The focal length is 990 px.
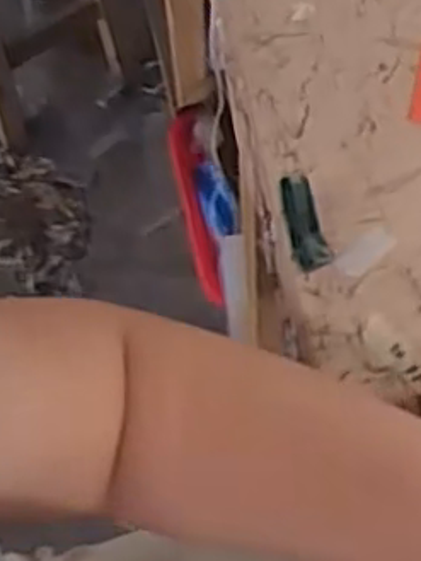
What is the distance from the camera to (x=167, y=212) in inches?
54.70

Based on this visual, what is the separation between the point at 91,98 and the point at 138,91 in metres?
0.072

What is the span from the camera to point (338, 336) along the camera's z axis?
0.478 meters

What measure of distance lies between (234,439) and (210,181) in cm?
71.8

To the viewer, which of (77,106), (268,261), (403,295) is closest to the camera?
(403,295)

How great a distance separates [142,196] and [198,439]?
1.039m

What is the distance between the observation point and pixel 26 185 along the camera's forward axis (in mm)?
1405

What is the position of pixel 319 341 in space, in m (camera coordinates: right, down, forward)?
(0.052, 0.029, 0.479)

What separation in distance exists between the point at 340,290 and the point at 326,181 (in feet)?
0.213

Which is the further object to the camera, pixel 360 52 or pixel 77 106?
pixel 77 106

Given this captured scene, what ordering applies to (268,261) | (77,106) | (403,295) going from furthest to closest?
(77,106)
(268,261)
(403,295)

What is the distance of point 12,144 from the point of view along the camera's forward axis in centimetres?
141.2

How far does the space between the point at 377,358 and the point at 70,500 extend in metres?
0.155

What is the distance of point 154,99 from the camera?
143.5 centimetres

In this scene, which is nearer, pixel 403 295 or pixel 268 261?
pixel 403 295

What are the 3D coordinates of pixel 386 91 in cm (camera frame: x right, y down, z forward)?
(9.8, -10.5, 54.2)

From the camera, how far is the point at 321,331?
0.480 meters

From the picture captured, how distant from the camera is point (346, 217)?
507 mm

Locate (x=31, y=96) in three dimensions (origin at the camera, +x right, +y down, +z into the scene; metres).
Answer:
(-0.269, -0.276, 1.470)

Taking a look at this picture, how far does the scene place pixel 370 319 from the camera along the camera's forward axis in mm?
479

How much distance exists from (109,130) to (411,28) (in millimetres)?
910

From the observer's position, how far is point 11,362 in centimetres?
38.1
